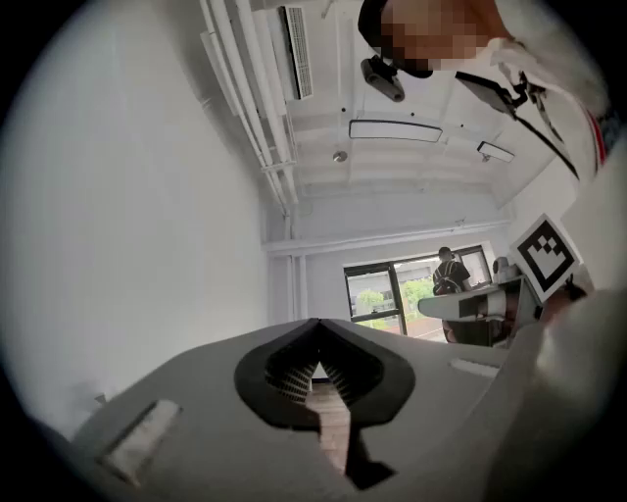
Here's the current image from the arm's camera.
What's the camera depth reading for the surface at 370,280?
7.7 feet.

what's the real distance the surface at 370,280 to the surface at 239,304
6.4 feet.

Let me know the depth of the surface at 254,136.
3.9 feet.

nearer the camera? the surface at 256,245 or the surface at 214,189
The surface at 214,189.

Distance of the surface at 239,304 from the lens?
4.0 feet.

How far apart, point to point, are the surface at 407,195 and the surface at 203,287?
10.8 feet.

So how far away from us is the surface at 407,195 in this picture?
8.3 feet.

